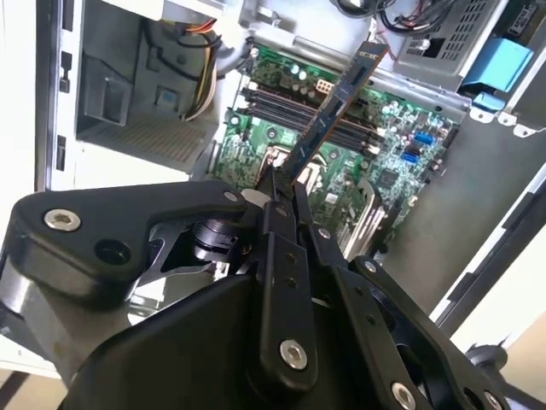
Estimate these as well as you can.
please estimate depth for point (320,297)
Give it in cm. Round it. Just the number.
10

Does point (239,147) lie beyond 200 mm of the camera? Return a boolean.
true

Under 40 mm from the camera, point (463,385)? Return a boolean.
false

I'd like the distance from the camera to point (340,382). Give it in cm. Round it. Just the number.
7

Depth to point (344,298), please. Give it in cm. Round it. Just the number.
9

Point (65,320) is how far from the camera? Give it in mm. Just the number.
60

